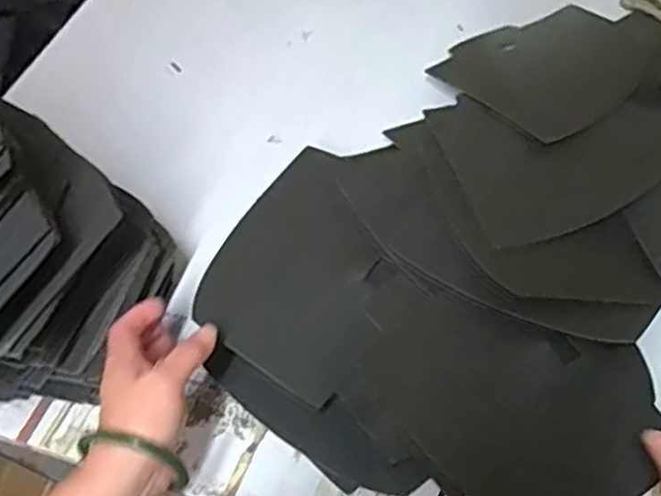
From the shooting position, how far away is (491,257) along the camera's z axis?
0.526m

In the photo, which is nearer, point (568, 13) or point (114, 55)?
point (568, 13)

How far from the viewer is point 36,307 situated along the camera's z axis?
1.489 feet

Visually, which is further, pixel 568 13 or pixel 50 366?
pixel 568 13

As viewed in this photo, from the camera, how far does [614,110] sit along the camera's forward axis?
0.629 m

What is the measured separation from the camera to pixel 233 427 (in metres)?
0.544

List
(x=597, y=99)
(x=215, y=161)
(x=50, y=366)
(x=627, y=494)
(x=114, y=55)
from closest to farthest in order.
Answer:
(x=627, y=494)
(x=50, y=366)
(x=597, y=99)
(x=215, y=161)
(x=114, y=55)

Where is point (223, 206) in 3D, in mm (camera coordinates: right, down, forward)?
(-103, -38, 690)

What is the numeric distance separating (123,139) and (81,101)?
0.086 m

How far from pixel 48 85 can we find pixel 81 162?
358 millimetres

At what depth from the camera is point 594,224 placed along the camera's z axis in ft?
1.799

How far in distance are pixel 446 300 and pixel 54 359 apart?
0.292 metres

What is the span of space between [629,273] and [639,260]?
0.021m

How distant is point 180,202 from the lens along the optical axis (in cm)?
70.1

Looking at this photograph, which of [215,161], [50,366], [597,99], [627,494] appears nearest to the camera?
[627,494]

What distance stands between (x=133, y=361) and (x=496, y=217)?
1.012ft

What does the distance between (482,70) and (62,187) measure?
42.3cm

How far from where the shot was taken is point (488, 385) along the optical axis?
0.488 metres

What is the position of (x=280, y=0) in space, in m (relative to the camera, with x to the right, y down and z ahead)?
(-0.054, -0.299, 0.852)

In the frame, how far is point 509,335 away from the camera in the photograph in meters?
0.497

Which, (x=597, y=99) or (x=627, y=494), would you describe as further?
(x=597, y=99)

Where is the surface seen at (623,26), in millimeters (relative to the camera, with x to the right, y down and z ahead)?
(330, -246, 715)

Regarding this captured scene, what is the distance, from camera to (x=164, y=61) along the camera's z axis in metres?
0.832
